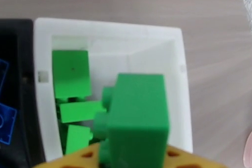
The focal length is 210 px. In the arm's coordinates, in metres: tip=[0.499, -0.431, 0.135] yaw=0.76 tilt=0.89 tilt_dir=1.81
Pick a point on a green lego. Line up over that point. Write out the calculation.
Green lego: pixel (139, 135)
Where the gripper would land: (75, 133)
Offset right in the image: about -0.020 m, ignoring height (the point only appears right of the landing spot because of the viewpoint)
Offset up in the image: about 0.015 m
Image right, in the arm's axes = (cos(yaw), sin(yaw)) = (cos(0.76), sin(0.76)) = (0.725, 0.689)
Image up, in the arm's axes = (-sin(yaw), cos(yaw)) = (-0.689, 0.725)
Move = offset right * image right + offset up * image up = -0.020 * (0.725, 0.689) + 0.015 * (-0.689, 0.725) = (-0.025, -0.003) m
Goal = tip + move = (0.499, -0.431) + (-0.025, -0.003) = (0.474, -0.434) m
Length of the move = sqrt((-0.025)^2 + (-0.003)^2) = 0.025 m
Already lined up (within 0.02 m)? 0.025 >= 0.02, so no
